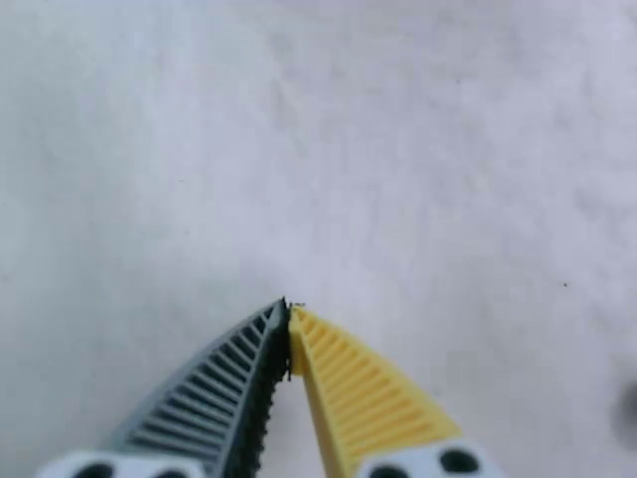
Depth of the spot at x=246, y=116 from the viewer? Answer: 162 millimetres
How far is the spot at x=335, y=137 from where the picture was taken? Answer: 157 millimetres
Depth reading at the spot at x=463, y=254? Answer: 146 millimetres
